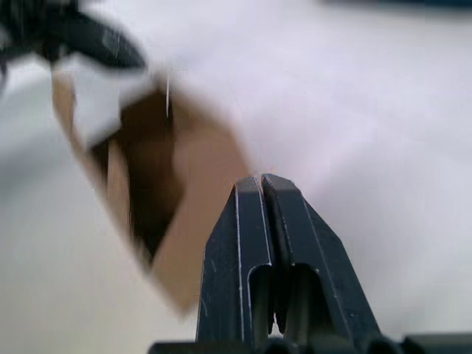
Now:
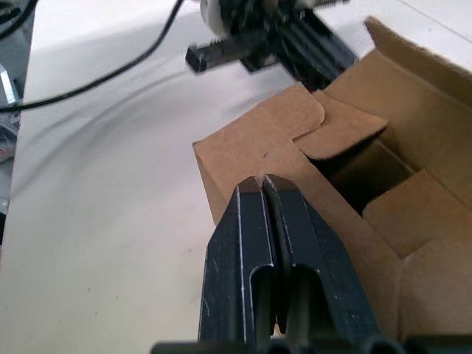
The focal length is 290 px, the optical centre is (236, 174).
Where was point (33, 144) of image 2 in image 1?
out of view
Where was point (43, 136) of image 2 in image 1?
out of view
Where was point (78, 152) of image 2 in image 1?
out of view
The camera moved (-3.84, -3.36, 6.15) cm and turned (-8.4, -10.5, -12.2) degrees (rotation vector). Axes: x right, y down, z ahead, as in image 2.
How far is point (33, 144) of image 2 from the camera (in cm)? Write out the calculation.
Match in image 1: out of view, so can't triangulate
Estimated depth ~ 22.8 cm
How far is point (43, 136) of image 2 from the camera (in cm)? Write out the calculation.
Match in image 1: out of view, so can't triangulate
Estimated depth ~ 23.0 cm
